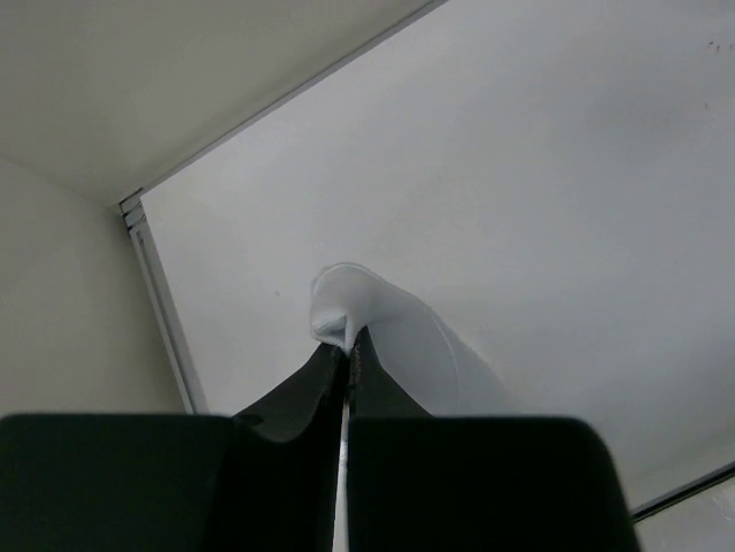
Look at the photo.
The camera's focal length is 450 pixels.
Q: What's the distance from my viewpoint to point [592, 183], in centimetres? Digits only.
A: 55.7
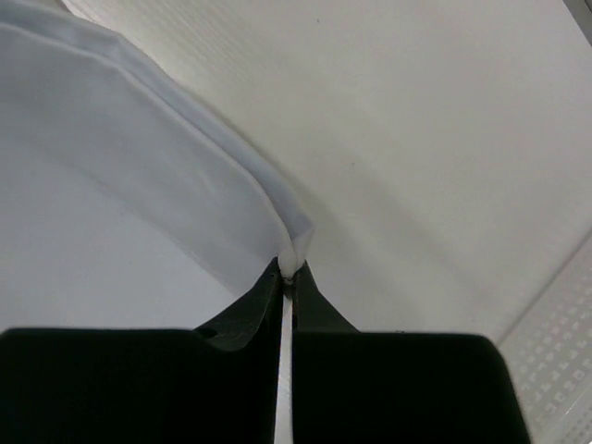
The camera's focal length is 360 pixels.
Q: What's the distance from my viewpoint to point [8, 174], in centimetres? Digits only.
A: 22.0
